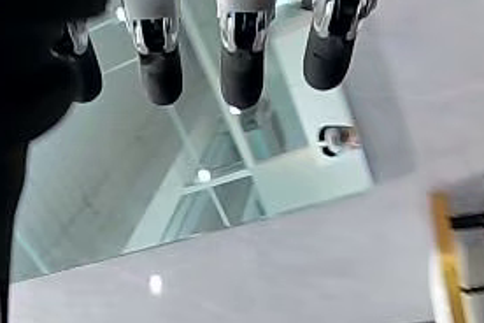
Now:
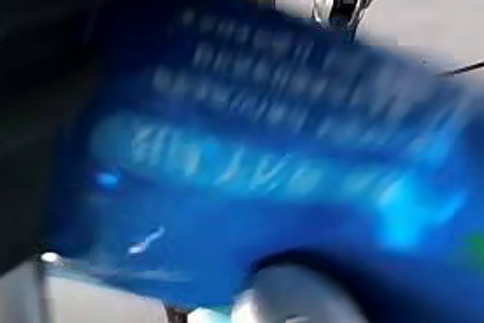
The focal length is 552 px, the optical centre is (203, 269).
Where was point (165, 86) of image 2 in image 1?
moved
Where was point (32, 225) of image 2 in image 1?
on the gripper
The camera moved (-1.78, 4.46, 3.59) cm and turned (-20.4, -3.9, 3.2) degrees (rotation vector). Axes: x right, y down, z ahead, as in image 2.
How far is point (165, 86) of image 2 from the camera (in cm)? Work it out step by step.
Match in image 1: it moved, so can't triangulate
Estimated depth ≈ 7.8 cm
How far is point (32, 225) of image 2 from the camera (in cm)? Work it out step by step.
Match in image 1: it moves with the camera, so can't triangulate
Estimated depth ≈ 6.8 cm
